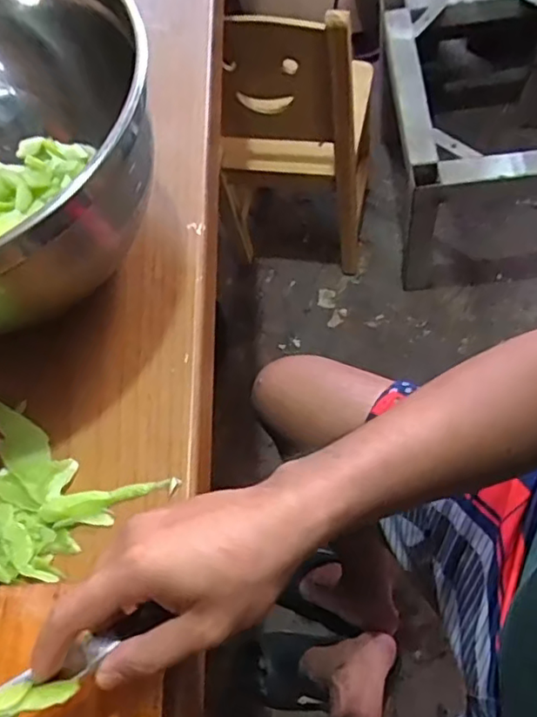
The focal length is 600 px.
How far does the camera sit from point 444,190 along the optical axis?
3.504ft

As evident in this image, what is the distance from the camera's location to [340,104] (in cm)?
101.7

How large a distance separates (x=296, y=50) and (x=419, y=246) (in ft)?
1.74

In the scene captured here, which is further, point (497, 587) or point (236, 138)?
point (236, 138)

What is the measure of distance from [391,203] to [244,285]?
1.441 feet

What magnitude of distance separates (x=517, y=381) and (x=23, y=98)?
436 millimetres

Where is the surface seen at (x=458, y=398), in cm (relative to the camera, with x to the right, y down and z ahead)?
(12.5, 2.6, 38.2)

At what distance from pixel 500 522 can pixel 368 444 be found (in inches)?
10.12

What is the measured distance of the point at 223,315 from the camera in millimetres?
1402

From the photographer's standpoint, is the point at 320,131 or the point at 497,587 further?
the point at 320,131

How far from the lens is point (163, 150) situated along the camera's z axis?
0.61 m

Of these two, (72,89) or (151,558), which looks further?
(72,89)

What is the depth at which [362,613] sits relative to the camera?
978mm

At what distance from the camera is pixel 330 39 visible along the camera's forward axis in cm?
90.8

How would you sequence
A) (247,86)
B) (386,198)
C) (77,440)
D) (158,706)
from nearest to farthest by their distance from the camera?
1. (158,706)
2. (77,440)
3. (247,86)
4. (386,198)

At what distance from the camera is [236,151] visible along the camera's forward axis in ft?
3.74

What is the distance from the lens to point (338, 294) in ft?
4.53

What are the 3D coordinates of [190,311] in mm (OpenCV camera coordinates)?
(-64, -38, 507)

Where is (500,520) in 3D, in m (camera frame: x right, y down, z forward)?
(0.217, 0.151, 0.536)

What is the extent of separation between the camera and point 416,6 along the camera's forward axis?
1279mm

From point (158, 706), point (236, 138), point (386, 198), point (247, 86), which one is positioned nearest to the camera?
point (158, 706)

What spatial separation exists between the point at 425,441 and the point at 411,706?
2.906 ft

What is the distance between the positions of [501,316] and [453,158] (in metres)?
0.41
